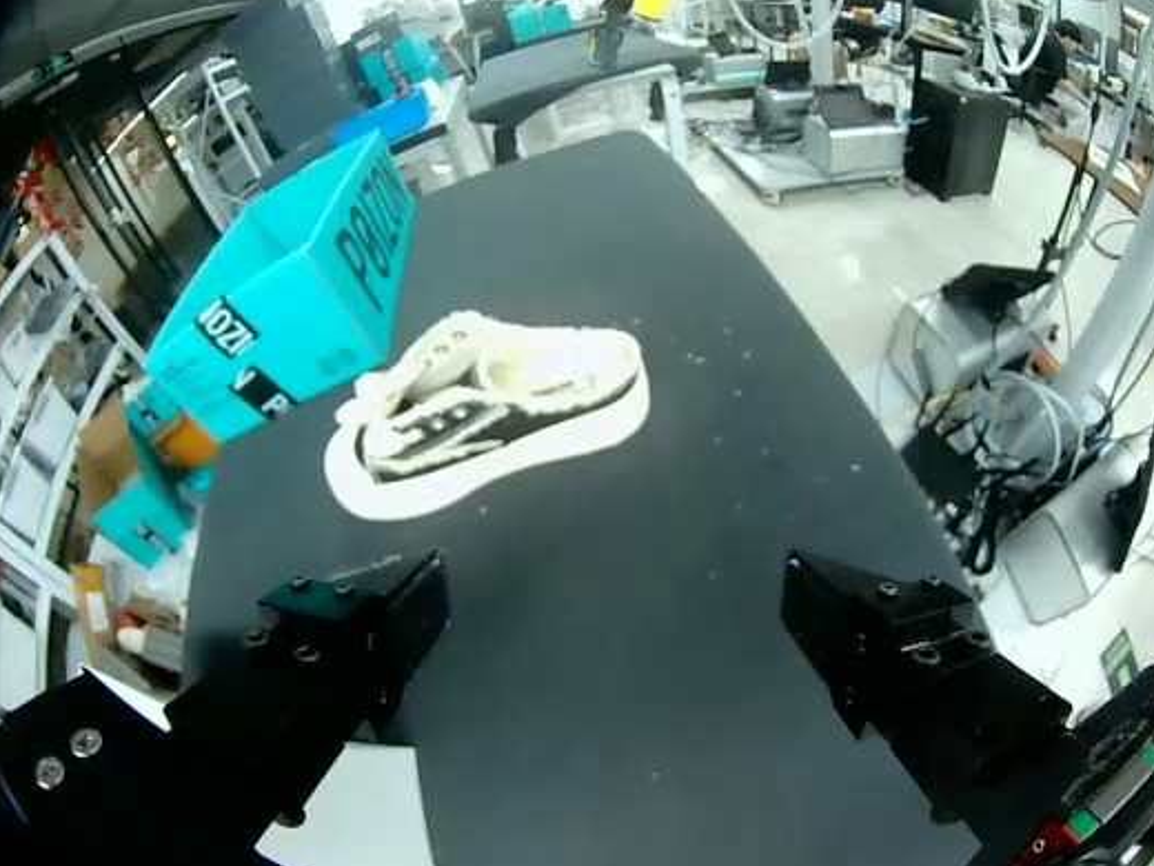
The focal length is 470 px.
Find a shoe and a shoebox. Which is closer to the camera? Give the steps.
Shoe: pixel (484, 418), depth ≈ 27.4 cm
Shoebox: pixel (291, 307), depth ≈ 36.2 cm
Depths: 27.4 < 36.2
Closer: shoe
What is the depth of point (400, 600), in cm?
7.8
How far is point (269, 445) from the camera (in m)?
0.42
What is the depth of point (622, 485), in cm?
31.5
